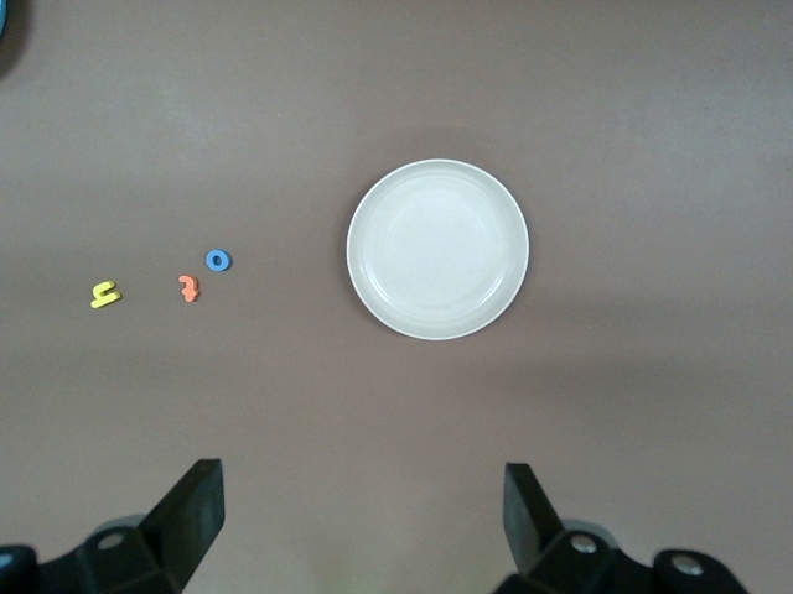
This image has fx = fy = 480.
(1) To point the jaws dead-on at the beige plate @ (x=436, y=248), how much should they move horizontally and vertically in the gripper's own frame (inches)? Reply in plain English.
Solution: 2.2 in to the right and 2.9 in up should do it.
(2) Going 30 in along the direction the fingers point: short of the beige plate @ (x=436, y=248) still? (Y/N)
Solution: N.
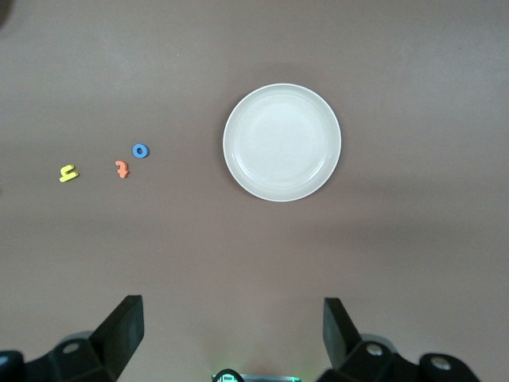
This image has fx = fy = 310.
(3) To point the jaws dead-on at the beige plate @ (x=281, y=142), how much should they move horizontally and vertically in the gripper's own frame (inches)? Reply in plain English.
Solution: 2.3 in to the right and 4.1 in up should do it.
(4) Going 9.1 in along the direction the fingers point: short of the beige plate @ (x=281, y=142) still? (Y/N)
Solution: Y.
